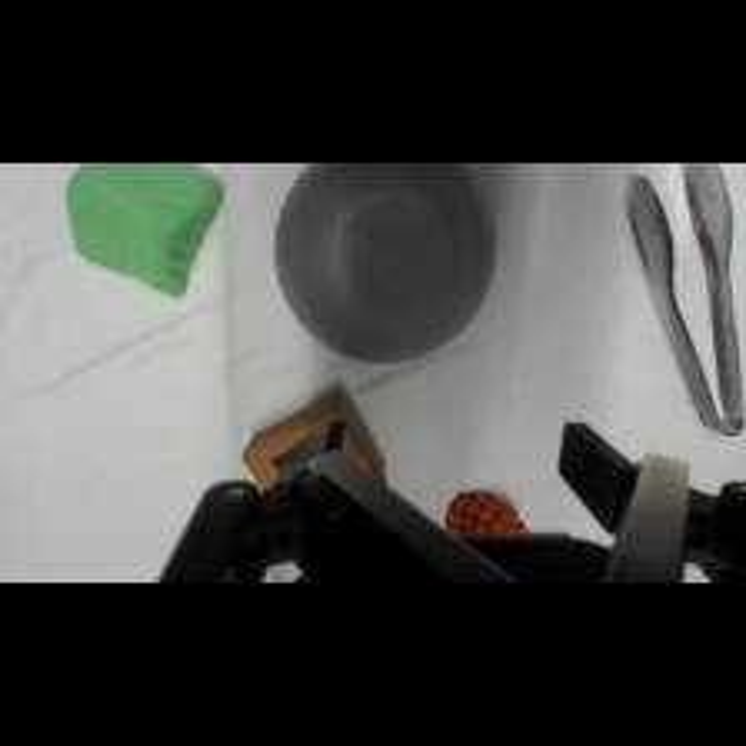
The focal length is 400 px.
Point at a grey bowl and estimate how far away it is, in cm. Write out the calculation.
Location: (381, 261)
Endpoints: (278, 263), (494, 263)
Apparent size = 494 - 278 = 216 px
Actual size ≈ 15.4 cm
Depth = focal length × actual size / apparent size = 400 × 15.4 / 216 = 28.5 cm
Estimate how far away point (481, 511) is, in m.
0.35
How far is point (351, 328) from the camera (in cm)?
28.7
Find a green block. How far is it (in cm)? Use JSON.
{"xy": [148, 224], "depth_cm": 27.5}
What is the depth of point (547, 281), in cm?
33.4
